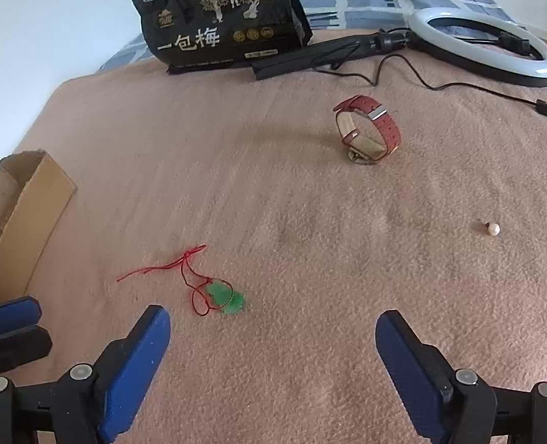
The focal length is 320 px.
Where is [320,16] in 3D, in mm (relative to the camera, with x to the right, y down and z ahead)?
(93, -399, 516)

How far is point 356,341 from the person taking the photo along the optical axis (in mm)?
177

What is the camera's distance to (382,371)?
16.3 cm

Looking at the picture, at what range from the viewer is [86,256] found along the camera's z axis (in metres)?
0.266

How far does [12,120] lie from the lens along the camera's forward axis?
18.65 inches

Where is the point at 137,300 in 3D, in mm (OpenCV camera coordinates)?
(-106, 61, 226)

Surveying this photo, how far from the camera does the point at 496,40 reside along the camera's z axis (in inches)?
13.64

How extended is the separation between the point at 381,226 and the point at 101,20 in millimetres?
880

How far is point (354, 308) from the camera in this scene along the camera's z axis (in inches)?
7.44

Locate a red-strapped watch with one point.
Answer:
(367, 127)

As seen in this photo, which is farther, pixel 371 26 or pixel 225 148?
pixel 371 26

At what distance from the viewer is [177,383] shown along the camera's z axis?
183 millimetres

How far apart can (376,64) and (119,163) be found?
0.337 meters

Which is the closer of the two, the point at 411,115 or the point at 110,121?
the point at 411,115

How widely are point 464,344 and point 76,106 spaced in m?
0.664

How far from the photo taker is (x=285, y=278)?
0.213 m

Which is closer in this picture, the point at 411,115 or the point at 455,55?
the point at 411,115

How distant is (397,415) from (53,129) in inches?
25.45
